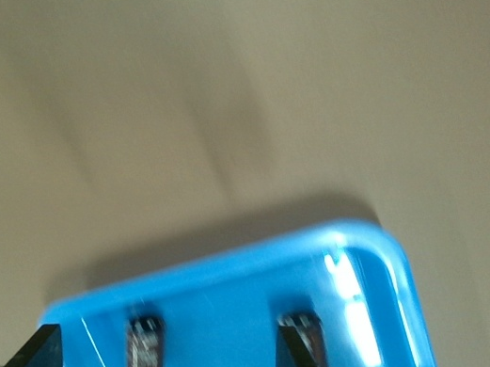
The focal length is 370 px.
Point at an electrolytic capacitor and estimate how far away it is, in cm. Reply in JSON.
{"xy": [144, 330], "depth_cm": 26.2}
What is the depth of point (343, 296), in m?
0.25
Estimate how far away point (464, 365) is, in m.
0.26
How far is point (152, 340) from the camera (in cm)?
26.1
